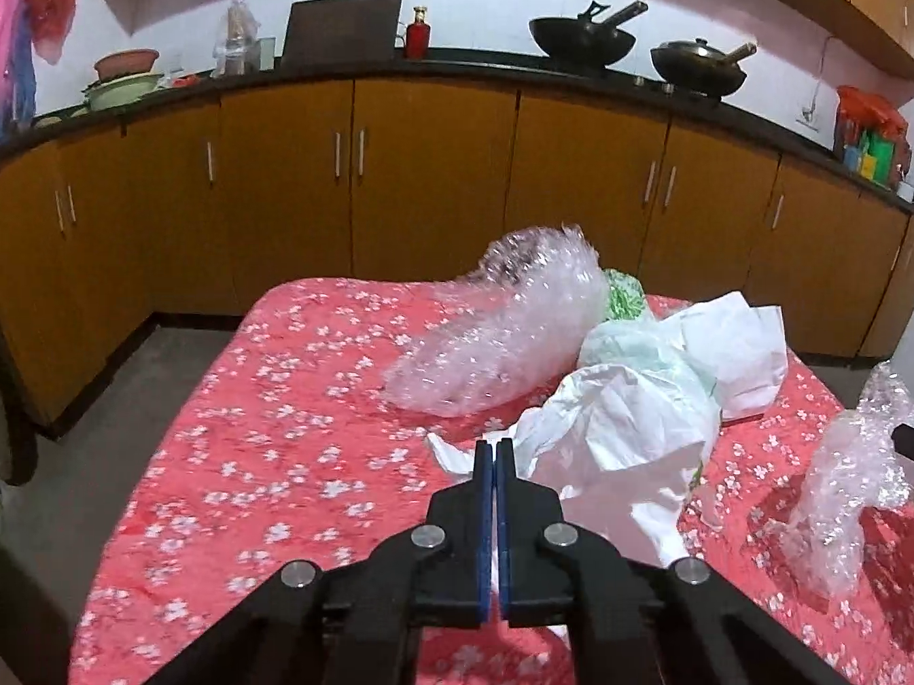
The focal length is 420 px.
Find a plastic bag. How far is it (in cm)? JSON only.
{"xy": [487, 357], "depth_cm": 21.6}
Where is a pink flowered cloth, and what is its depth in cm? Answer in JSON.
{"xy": [287, 459], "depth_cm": 20.5}
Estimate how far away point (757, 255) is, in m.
1.054
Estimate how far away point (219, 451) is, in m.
0.199
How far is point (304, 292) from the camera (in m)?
0.351
